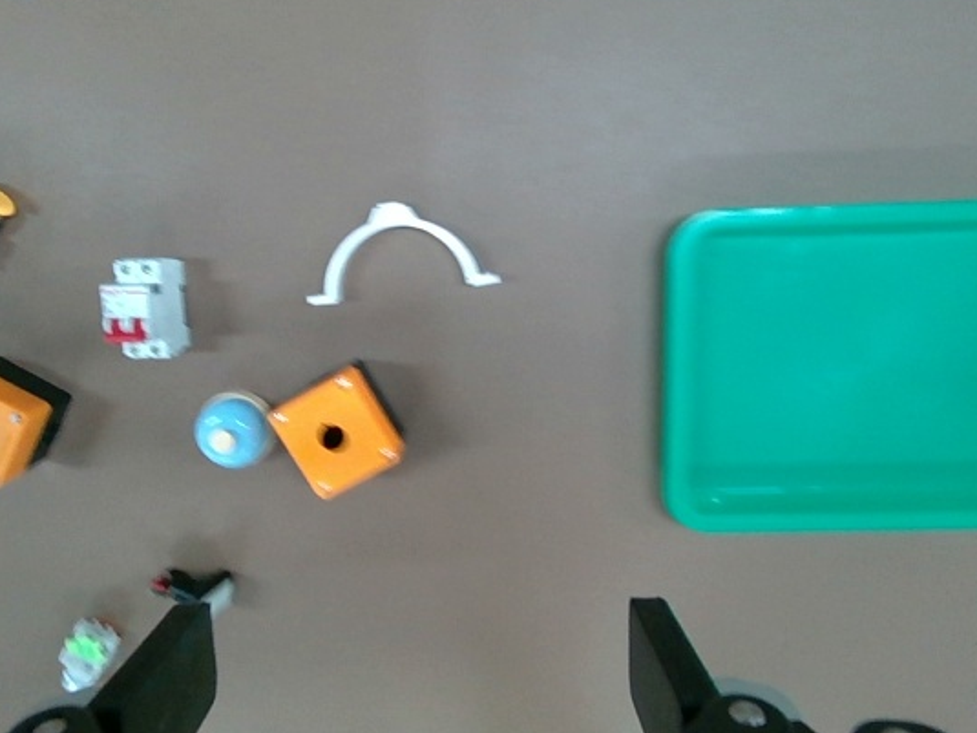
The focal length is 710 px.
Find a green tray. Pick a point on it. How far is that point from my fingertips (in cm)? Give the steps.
Where the fingertips would meet: pixel (421, 613), depth ≈ 16.4 cm
Green tray: pixel (855, 371), depth ≈ 58.1 cm
Forward = object depth - fingertip depth = 58.1 - 16.4 = 41.7 cm
Right of the fingertips ≈ 33.1 cm
Down from the fingertips ≈ -4.6 cm
Straight-line distance = √(forward² + right² + down²) = √(41.7² + 33.1² + (-4.6)²) = 53.4 cm
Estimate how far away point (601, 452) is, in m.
0.607
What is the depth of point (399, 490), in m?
0.624
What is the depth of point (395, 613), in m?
0.650
